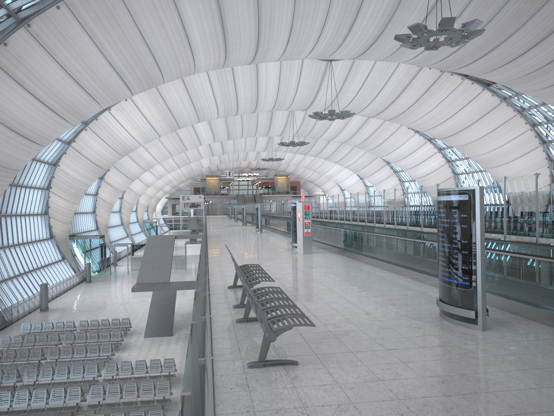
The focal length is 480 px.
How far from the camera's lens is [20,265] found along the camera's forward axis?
35.2 meters

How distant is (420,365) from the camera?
4.95 meters

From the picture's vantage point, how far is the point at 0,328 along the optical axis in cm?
2752

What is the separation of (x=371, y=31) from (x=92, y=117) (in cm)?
2410

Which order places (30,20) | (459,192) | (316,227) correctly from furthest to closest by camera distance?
(30,20), (316,227), (459,192)

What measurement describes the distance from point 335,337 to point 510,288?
3174 mm

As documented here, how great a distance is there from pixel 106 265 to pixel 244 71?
24.6m

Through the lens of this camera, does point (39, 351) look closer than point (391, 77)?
Yes

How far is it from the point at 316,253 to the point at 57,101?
17.6 m

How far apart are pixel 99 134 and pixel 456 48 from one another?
29433mm

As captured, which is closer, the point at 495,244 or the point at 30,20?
the point at 495,244

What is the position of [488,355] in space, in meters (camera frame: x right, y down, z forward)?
(2.30, 1.61, 5.23)

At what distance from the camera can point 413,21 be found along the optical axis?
92.1 ft

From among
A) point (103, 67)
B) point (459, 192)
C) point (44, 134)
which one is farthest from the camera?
point (44, 134)

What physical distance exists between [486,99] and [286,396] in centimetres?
4695

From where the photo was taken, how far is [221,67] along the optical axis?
32165 mm

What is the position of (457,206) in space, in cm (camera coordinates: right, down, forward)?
(244, -3, 650)

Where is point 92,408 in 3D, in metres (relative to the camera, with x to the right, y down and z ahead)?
(-5.84, 6.34, 15.21)

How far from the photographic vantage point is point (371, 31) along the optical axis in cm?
2888

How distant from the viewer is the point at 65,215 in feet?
148

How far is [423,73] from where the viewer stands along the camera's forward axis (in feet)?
142

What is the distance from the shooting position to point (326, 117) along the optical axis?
41.2 m

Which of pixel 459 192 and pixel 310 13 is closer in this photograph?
pixel 459 192
